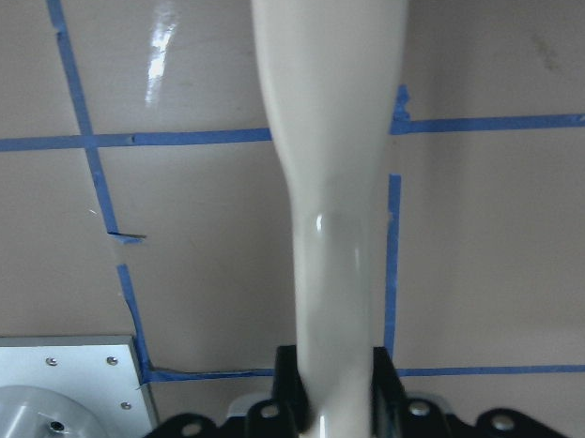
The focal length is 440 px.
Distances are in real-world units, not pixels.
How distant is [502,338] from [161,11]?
0.404 meters

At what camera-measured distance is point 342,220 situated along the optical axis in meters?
0.137

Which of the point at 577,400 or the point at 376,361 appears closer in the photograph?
the point at 376,361

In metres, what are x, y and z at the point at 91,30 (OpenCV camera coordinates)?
(-0.142, -0.133, 0.308)

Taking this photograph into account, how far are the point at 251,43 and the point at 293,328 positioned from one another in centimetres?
25.4

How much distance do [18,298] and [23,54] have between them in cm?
22.2

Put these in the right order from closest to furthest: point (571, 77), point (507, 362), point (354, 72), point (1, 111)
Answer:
point (354, 72) < point (571, 77) < point (1, 111) < point (507, 362)

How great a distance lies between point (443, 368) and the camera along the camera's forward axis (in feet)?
1.410

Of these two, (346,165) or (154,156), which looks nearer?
(346,165)

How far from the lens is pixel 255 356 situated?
1.409 ft

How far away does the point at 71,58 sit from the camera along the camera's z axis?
317mm

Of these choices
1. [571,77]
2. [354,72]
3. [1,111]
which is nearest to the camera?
[354,72]

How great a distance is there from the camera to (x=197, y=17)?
30.3cm

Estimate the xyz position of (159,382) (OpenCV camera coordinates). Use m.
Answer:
(-0.136, 0.167, 0.447)

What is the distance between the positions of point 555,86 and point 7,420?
1.871 ft

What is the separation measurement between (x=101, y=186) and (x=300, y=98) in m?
0.276

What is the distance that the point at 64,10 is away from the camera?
0.303m

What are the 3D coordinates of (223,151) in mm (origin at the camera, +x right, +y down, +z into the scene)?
(-55, -53, 343)

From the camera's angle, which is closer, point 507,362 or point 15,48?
point 15,48

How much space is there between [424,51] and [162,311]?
315mm

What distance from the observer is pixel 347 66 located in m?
0.128

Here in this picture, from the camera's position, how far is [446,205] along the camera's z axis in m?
0.357

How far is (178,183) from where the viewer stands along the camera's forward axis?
13.98 inches
